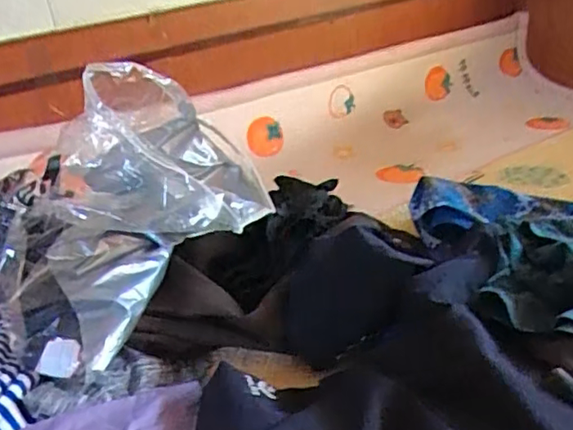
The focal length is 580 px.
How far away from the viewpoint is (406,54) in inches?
63.34

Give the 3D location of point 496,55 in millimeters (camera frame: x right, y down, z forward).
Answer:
(682, -516, 1897)

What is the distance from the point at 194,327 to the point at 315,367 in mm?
178

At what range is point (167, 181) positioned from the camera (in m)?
0.69

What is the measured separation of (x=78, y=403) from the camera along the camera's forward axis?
0.70 metres

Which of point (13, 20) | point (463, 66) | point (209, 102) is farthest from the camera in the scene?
point (463, 66)

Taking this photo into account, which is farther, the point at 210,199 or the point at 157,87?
the point at 157,87

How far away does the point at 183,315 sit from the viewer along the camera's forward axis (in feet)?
2.71

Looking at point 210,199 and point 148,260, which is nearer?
point 210,199

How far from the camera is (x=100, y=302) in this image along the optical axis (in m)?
0.75

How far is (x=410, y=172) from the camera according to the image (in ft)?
4.57

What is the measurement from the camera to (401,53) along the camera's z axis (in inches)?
61.83

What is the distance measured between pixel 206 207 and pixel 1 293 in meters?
0.30

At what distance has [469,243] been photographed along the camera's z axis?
91.3 centimetres

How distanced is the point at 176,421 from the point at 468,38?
64.64 inches

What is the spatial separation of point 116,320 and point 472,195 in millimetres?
660

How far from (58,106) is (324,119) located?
0.62 m

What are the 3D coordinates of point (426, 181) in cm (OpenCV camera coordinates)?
(25.0, -5.9, 104.3)

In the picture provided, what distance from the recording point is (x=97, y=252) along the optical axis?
2.710ft

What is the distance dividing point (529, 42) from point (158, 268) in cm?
147.8

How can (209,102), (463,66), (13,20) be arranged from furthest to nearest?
1. (463,66)
2. (209,102)
3. (13,20)

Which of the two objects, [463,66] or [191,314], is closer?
[191,314]

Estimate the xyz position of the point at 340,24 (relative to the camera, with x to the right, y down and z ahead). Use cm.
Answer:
(12.9, -45.5, 139.3)
